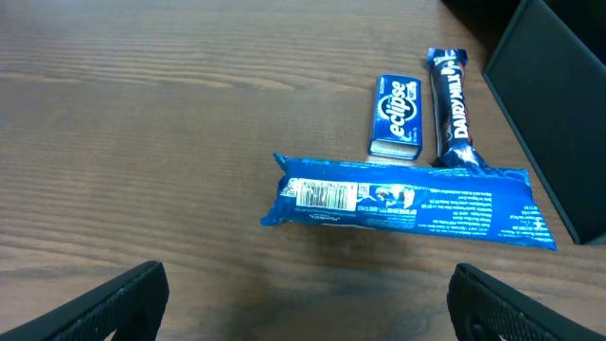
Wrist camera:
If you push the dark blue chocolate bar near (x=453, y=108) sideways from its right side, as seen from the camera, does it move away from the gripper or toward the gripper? Toward the gripper
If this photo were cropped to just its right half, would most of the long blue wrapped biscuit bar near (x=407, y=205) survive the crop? Yes
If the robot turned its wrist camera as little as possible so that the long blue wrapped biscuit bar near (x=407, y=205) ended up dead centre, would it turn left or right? Right
